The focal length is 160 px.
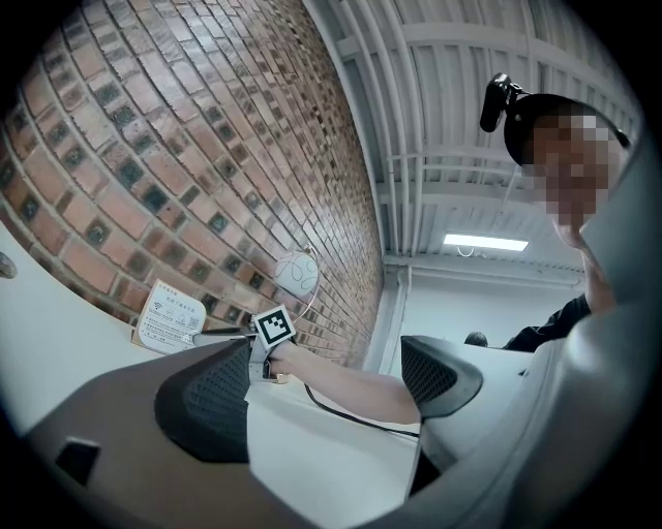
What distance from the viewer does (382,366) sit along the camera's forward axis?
2.17 m

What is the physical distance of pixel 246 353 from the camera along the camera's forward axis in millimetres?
74

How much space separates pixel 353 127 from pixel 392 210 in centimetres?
109.4

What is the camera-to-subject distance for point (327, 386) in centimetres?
22.6

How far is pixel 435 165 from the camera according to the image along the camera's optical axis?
1.25 meters

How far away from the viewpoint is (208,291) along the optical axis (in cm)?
33.0

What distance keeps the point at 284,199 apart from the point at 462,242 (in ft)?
7.08

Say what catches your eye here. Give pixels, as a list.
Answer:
- card stand [171,315]

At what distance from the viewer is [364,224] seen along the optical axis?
1.43 m

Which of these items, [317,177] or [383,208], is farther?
[383,208]

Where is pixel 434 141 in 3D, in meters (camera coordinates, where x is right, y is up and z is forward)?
(1.193, 1.324, 1.256)

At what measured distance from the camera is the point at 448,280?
2581 mm

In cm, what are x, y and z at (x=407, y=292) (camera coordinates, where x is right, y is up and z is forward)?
(149.0, -58.6, 267.0)

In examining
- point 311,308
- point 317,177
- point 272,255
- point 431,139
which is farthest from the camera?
point 431,139

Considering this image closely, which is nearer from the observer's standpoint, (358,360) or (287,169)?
(287,169)

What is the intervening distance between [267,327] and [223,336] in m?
0.09

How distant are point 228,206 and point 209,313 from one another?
11.01 inches

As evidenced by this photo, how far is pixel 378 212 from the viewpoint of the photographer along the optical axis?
1.84 meters
